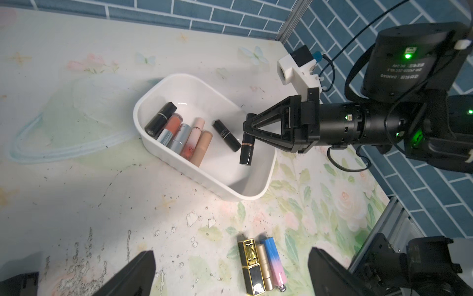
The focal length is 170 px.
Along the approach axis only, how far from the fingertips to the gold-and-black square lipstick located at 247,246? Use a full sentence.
Moving straight along its axis, the tool tip reaches the level of the gold-and-black square lipstick located at 247,246 after 12.5 centimetres.

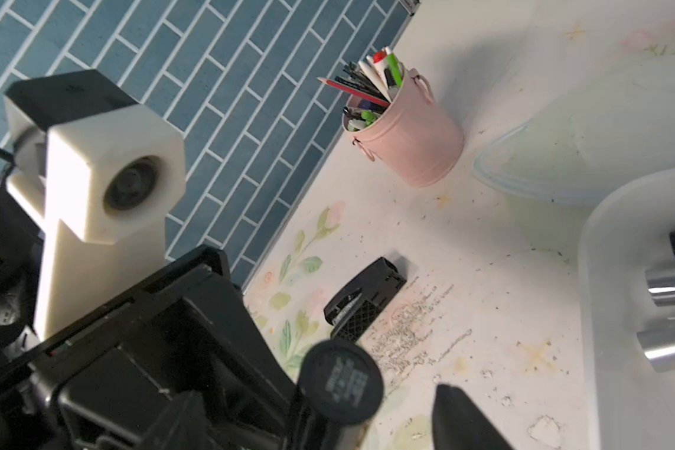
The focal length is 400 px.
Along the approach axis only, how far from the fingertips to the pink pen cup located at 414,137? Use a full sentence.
Moving straight along its axis, the tool tip reaches the level of the pink pen cup located at 414,137 after 35.7 centimetres.

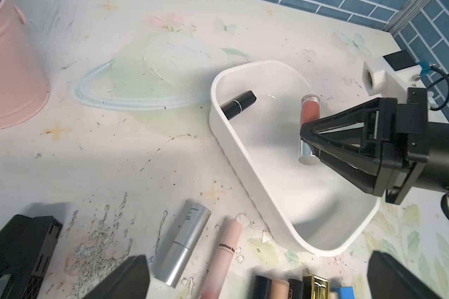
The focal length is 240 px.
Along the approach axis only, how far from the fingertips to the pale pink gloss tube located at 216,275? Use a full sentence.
Moving straight along its axis, the tool tip reaches the level of the pale pink gloss tube located at 216,275 after 9.2 centimetres.

